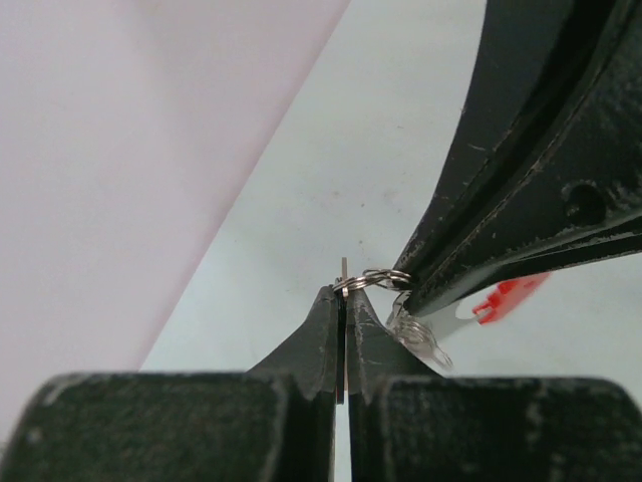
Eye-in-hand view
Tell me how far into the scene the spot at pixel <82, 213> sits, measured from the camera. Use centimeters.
58.6 centimeters
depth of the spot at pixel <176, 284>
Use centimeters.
70.5 centimeters
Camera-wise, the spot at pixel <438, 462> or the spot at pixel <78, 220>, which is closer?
the spot at pixel <438, 462>
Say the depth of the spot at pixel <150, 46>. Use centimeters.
55.2 centimeters
